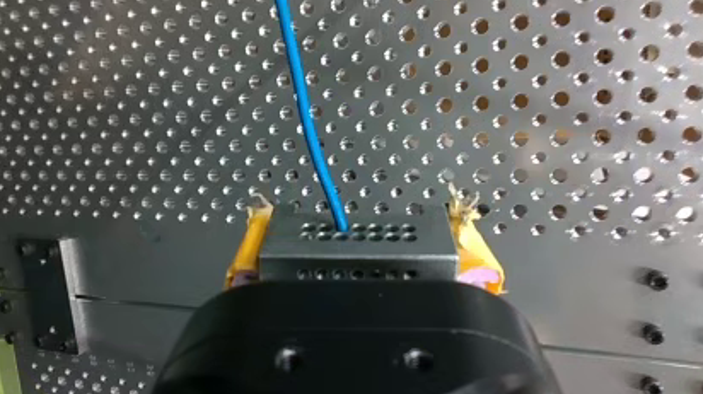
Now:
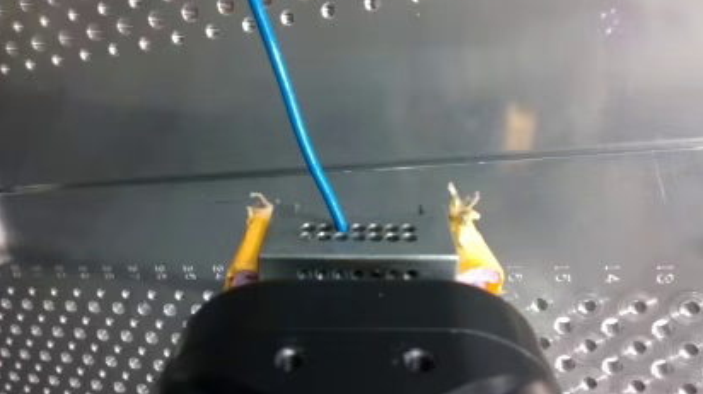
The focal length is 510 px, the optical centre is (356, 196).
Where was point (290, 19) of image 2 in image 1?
hidden
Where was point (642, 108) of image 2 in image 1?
[575, 325]
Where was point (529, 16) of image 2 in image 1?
[502, 253]
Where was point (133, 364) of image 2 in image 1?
out of view
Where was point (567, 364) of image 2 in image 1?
out of view
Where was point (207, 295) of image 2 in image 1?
out of view
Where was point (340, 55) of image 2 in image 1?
hidden
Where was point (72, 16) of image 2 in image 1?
[177, 189]
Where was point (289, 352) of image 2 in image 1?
on the gripper
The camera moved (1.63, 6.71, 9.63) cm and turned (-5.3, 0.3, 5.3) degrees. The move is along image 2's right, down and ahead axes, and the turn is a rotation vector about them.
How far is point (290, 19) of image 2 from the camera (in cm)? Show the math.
Same point in image 1: hidden, so can't triangulate
Estimated depth ≈ 23.1 cm
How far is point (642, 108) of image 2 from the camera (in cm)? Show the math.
Same point in image 1: (575, 325)
Lens distortion: small
Without the rotation = (575, 325) rotated by (5.3, -0.3, -5.3) degrees = (577, 256)
Parallax in y = 256 - 108 = 148 px
Pixels from centre = 256 - 196 = 60 px
Depth = (focal length × move down - pixels from centre × move ahead) / parallax = (510 × 6.71 - 60 × 9.63) / 148 = (3422.1 - 577.8) / 148 = 2844.3 / 148 = 19.2 cm
